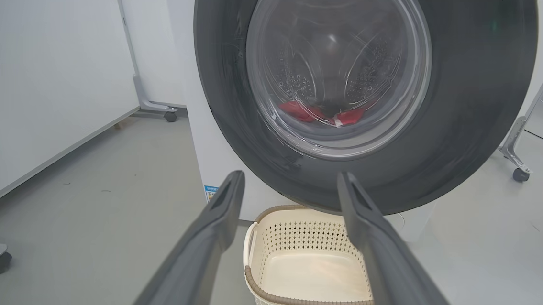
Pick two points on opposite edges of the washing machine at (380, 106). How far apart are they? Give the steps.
True size: about 54.2 cm
Edge pixels: (187, 106), (519, 106)
Size in the image = 519 - 187 = 332 px
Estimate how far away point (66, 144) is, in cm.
82.7
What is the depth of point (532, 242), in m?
0.71
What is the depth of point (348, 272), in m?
0.59
